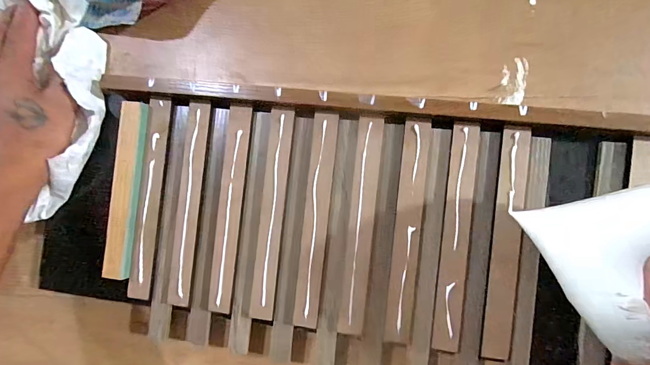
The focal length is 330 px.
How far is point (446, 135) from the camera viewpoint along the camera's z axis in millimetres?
256

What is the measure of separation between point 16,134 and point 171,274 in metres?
0.167

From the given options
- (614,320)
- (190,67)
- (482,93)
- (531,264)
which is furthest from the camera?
(190,67)

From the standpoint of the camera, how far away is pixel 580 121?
0.755 ft

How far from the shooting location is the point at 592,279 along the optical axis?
0.193m

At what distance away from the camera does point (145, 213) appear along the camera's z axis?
0.942 feet

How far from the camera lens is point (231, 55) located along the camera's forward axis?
30.5 centimetres

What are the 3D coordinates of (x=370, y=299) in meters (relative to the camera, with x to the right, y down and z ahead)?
(0.036, 0.092, 0.261)

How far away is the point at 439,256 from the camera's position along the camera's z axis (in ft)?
0.843

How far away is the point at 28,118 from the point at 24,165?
3.9cm

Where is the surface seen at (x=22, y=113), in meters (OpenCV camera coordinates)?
(-0.242, -0.056, 0.271)

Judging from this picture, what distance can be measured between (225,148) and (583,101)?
0.294 metres

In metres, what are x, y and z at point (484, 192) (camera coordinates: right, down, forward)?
(0.123, 0.008, 0.254)

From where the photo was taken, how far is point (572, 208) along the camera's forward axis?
213 mm

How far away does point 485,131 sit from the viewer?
25.5 cm

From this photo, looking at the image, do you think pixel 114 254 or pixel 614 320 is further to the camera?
pixel 114 254

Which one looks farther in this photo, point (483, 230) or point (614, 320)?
point (483, 230)

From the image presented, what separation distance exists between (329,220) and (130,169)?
0.173 metres

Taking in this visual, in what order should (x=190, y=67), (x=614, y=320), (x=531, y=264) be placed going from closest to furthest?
(x=614, y=320) → (x=531, y=264) → (x=190, y=67)

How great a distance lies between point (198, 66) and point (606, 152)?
1.127ft

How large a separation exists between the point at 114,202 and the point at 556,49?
1.261ft

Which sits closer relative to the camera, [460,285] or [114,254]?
[460,285]

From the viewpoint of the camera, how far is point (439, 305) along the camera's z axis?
0.254m
